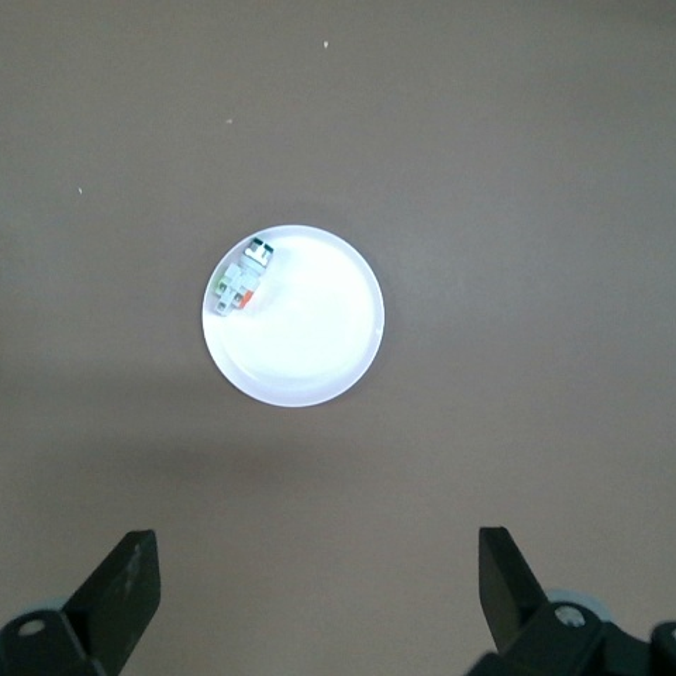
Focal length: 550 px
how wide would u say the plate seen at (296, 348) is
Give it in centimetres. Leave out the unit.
18.6

